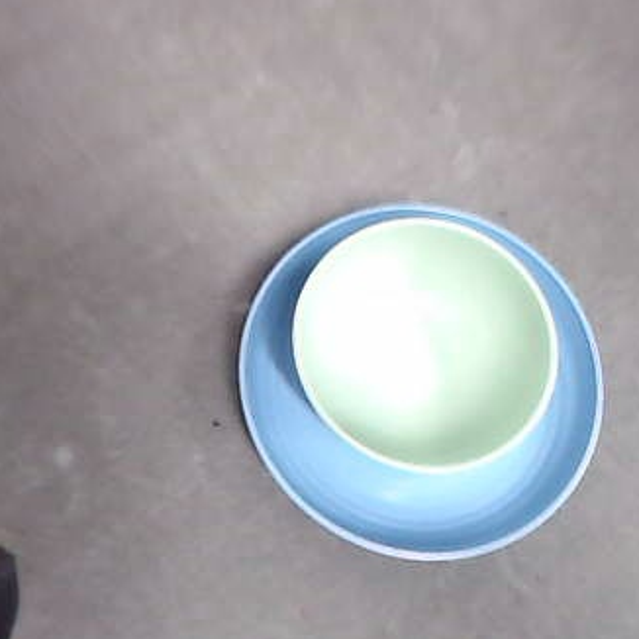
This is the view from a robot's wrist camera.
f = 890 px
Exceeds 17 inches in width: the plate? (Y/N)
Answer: N.
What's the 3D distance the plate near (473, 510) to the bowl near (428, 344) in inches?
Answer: 3.8 inches.
